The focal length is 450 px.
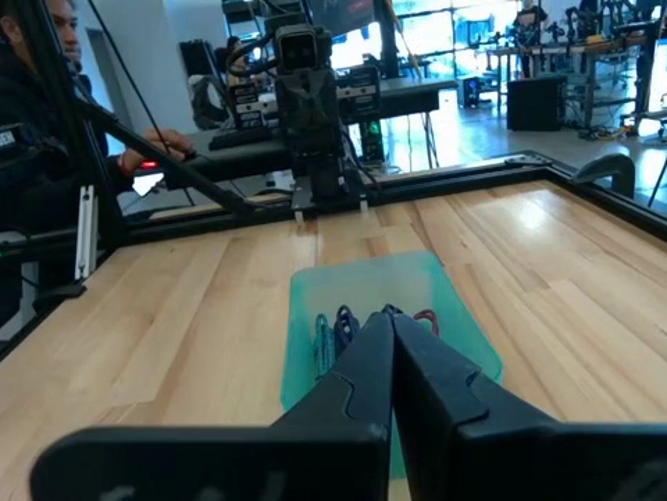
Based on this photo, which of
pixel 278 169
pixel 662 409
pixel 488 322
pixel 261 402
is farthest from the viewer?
pixel 278 169

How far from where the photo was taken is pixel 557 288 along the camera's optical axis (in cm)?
42.9

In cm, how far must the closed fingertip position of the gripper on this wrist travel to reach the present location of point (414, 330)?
1.5

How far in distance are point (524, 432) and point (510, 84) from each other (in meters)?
5.35

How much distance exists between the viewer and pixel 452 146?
4.41m

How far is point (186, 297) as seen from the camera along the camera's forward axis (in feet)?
1.80

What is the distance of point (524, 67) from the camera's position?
4764 millimetres

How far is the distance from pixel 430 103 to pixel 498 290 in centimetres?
80.9

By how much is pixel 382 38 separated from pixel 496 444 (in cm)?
144.5

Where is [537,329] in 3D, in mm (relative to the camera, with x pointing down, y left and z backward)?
(67, -174, -376)

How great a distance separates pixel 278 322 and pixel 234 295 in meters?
0.09

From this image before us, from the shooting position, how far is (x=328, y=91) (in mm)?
537

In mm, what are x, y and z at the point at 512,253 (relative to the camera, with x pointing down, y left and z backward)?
(4, -205, -509)

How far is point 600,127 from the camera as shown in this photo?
4.26 m

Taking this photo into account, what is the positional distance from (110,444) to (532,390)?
12.99 inches

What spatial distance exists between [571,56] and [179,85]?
13.121 ft

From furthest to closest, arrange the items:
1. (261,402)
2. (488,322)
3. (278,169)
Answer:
1. (278,169)
2. (488,322)
3. (261,402)

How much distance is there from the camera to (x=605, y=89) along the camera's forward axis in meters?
4.41

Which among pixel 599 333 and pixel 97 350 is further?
pixel 97 350

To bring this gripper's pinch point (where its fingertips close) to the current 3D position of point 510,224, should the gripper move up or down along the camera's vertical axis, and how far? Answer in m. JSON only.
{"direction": "up", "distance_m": 0.054}

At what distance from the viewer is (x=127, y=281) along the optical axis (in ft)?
2.03

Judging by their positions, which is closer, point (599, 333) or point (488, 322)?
point (599, 333)

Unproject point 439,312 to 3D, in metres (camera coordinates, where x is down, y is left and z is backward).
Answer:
(0.052, -0.091, -0.379)

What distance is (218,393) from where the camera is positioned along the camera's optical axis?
37.0 cm

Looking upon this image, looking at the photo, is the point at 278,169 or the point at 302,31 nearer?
the point at 302,31

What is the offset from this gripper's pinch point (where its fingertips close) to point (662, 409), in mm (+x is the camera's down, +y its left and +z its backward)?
(82, -195, -168)

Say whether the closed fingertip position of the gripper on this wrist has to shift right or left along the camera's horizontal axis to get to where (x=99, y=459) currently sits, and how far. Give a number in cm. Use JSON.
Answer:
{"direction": "left", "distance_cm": 3.3}
